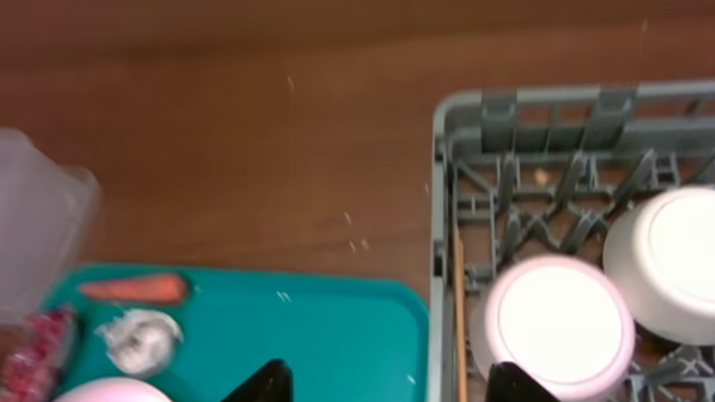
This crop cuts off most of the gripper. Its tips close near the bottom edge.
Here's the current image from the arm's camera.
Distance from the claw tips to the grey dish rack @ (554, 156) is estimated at 397 mm.
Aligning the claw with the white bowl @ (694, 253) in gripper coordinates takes 209 mm to the right and 80 mm down.
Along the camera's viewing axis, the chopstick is 368 mm out.
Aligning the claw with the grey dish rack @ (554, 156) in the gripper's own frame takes 159 mm to the right and 58 mm down.
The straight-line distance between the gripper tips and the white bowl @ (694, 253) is 302 mm.
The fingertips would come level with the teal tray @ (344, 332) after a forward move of 269 mm.
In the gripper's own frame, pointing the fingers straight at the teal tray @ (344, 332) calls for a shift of 43 mm to the left and 200 mm down.
